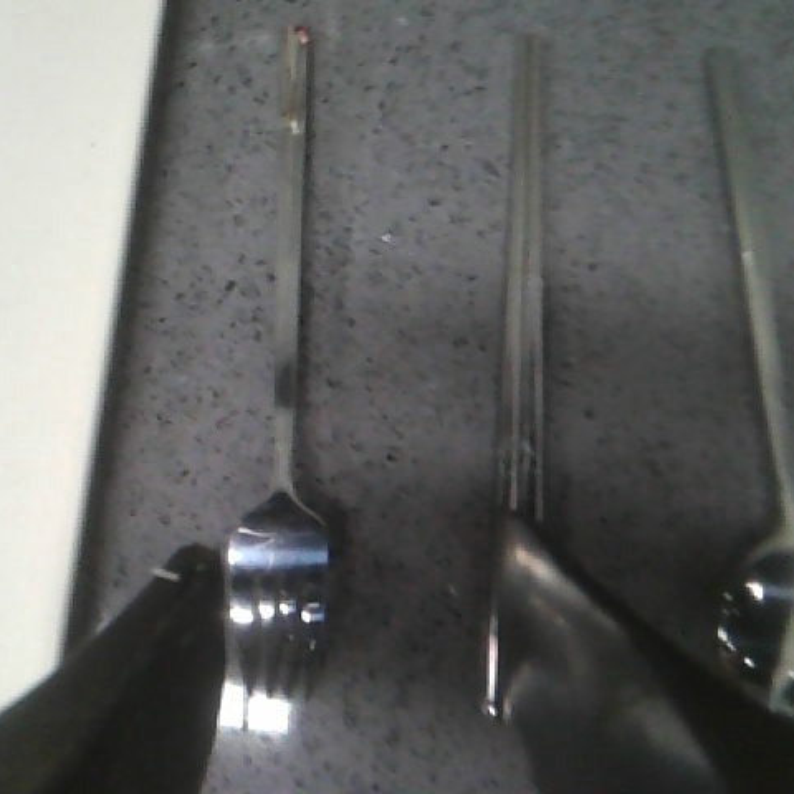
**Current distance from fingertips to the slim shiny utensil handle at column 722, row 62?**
20.7 cm, roughly.

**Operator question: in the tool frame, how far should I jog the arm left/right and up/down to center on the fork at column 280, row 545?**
To center the fork at column 280, row 545 on the tool axis, the gripper moves 2.1 cm to the left and 3.7 cm down.

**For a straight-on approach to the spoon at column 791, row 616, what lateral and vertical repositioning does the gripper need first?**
I'd say 11.0 cm to the right and 6.1 cm down.

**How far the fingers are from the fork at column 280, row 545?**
Roughly 8.5 cm.

